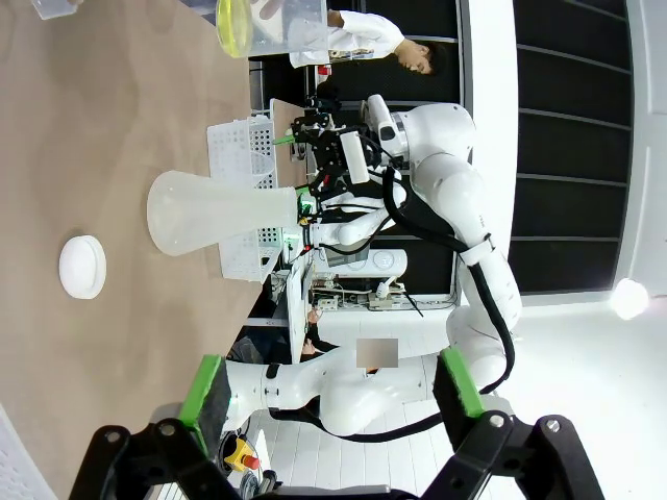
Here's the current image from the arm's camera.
Along the optical axis, the surface at (124, 348) is offset behind the surface at (44, 114) by 12 centimetres.
Between the frosted conical flask at (210, 214) and the surface at (335, 463), the greater distance from the camera belongs to the surface at (335, 463).
From the viewpoint of this photo, the surface at (621, 230) is 458 centimetres away.
